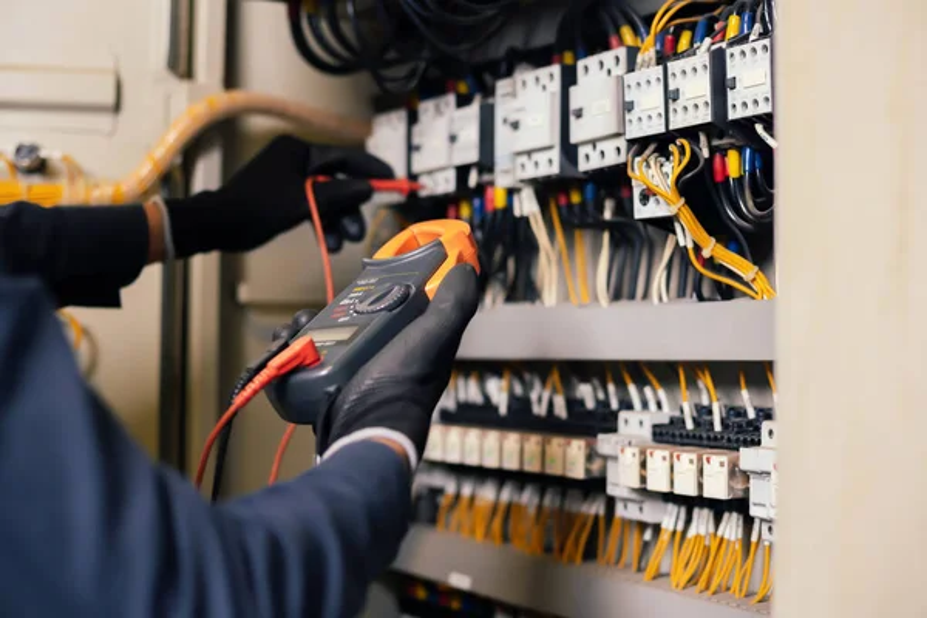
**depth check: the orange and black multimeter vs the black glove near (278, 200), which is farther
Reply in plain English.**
As for the orange and black multimeter and the black glove near (278, 200), the farther away is the black glove.

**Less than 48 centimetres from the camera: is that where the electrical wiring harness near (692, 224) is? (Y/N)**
N

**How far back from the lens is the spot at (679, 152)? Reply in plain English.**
In this image, the depth of the spot at (679, 152) is roughly 117.2 centimetres.

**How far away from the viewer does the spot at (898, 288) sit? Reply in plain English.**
The camera's distance to the spot at (898, 288) comes out to 87.1 centimetres.

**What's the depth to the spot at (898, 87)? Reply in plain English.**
The estimated depth of the spot at (898, 87) from the camera is 87.4 centimetres.

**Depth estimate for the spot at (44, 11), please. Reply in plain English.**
The spot at (44, 11) lies at roughly 135.5 centimetres from the camera.

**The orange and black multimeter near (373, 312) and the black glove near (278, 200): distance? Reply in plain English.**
Between the orange and black multimeter near (373, 312) and the black glove near (278, 200), the distance is 34.9 centimetres.

